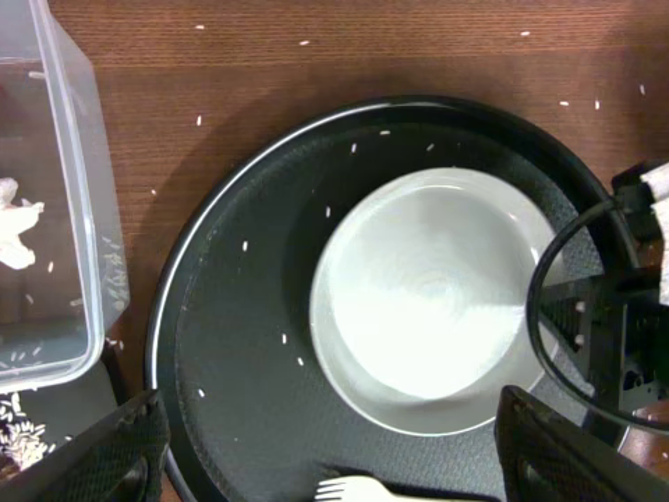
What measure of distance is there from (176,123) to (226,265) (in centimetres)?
9.8

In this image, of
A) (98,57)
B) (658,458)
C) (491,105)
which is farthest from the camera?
(658,458)

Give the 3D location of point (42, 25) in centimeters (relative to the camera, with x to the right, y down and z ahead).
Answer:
(-12.3, -9.5, 18.9)

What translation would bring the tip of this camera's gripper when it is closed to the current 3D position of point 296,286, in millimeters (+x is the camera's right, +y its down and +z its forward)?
(-26, -10, 217)

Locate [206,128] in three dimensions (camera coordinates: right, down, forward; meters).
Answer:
(-0.084, -0.080, 0.298)

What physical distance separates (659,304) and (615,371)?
1.69 inches

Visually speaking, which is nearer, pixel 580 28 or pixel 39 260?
pixel 39 260

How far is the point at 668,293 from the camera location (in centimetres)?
23.2

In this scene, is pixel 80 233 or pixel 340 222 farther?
pixel 340 222

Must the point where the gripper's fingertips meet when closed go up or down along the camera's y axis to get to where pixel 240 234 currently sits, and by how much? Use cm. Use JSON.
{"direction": "up", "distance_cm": 4.5}

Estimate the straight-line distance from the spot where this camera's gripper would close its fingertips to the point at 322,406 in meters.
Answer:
0.24

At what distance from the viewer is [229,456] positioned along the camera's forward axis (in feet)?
1.03

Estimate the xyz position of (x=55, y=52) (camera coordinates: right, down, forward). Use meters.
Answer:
(-0.119, -0.085, 0.192)

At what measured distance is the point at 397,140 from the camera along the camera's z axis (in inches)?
12.33

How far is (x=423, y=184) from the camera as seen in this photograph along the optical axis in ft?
1.02

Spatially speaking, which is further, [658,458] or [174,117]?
[658,458]

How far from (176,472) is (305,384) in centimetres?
10.0

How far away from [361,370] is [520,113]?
22.1 centimetres

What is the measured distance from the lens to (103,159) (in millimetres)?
281

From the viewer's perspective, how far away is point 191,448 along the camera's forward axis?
1.000 feet

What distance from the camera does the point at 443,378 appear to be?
1.103 feet

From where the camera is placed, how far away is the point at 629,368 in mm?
236

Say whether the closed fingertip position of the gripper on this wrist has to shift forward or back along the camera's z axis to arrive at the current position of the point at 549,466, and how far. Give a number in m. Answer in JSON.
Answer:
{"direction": "back", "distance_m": 0.021}

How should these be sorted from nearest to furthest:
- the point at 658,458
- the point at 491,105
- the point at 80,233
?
the point at 80,233
the point at 491,105
the point at 658,458

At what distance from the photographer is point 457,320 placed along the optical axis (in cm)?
33.3

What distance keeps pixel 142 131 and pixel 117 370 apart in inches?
6.23

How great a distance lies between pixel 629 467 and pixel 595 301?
0.715 feet
